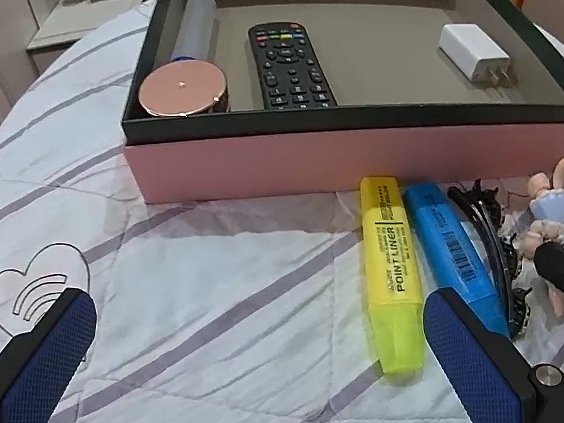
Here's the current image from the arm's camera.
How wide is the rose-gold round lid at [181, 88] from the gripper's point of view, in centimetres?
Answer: 4.3 cm, roughly.
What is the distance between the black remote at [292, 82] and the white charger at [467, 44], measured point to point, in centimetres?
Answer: Approximately 14.7 cm.
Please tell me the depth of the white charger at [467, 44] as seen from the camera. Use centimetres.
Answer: About 26.1 cm.
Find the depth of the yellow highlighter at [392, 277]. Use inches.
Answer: 6.6 in.
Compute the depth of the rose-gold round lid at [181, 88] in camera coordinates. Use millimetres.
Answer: 188 mm from the camera.
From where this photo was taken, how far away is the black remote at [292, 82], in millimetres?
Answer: It's 242 mm away.
